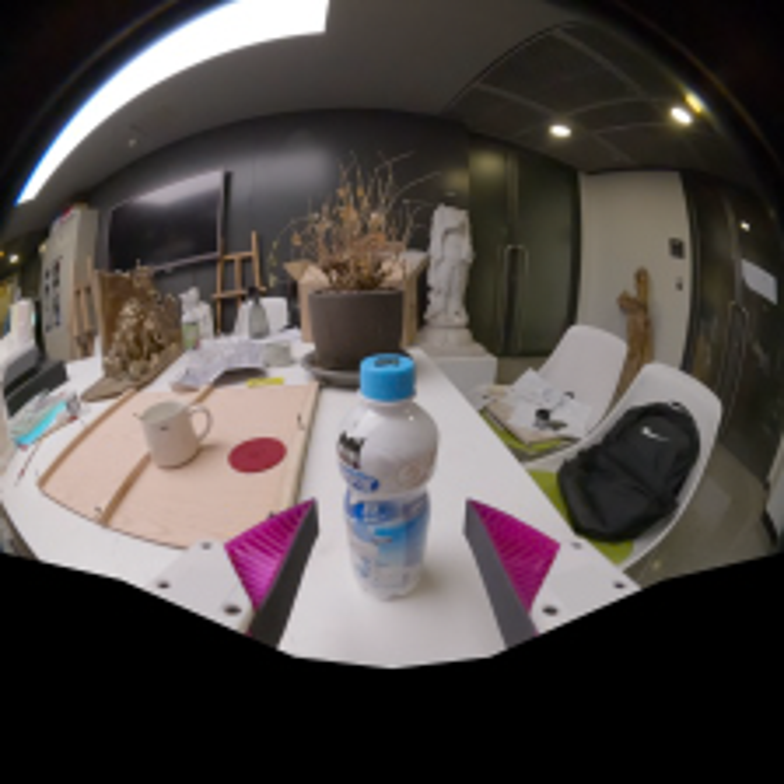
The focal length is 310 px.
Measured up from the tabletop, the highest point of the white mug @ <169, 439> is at 8 cm.
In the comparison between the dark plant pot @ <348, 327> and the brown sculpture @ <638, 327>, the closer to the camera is the dark plant pot.
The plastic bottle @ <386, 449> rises 20 cm from the tabletop.
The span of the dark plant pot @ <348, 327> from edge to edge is 19 cm.
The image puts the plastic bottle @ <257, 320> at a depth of 108 cm.
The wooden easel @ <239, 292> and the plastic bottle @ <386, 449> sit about 272 cm from each other.
